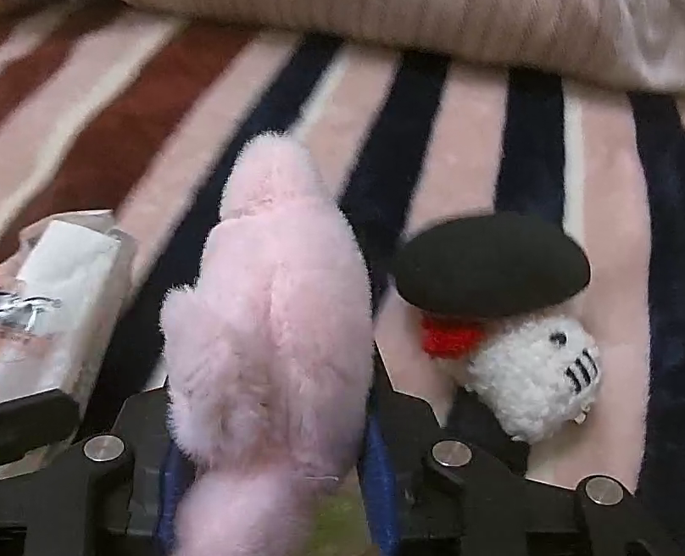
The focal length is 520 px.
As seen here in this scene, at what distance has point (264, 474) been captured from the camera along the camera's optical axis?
8.7 centimetres

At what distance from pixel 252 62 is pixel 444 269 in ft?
0.697

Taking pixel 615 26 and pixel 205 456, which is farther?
pixel 615 26

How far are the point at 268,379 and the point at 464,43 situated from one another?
23.8 cm

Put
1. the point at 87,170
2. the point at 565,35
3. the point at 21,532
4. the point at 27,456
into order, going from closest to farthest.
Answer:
the point at 21,532 < the point at 27,456 < the point at 565,35 < the point at 87,170

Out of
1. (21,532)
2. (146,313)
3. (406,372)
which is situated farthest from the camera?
(146,313)

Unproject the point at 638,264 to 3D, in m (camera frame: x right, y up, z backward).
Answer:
(0.124, 0.002, -0.193)

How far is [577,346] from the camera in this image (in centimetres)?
14.8

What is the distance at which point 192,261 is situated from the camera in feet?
0.726

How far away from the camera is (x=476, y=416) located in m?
0.170

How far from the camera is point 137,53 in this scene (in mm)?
334

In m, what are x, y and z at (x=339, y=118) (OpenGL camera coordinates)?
(-0.001, 0.083, -0.265)

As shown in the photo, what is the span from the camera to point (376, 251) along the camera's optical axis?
0.214 metres

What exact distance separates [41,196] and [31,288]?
130 millimetres

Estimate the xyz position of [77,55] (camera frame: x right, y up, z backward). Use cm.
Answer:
(-20.8, 17.5, -34.9)

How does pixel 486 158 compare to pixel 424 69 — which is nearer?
pixel 486 158

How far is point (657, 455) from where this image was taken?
15.0 cm

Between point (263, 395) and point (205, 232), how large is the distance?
6.13 inches

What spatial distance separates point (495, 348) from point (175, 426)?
4.05 inches

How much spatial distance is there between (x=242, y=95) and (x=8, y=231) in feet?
0.516

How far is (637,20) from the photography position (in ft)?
0.716

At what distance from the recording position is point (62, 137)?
289mm

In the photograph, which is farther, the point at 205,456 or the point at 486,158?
the point at 486,158
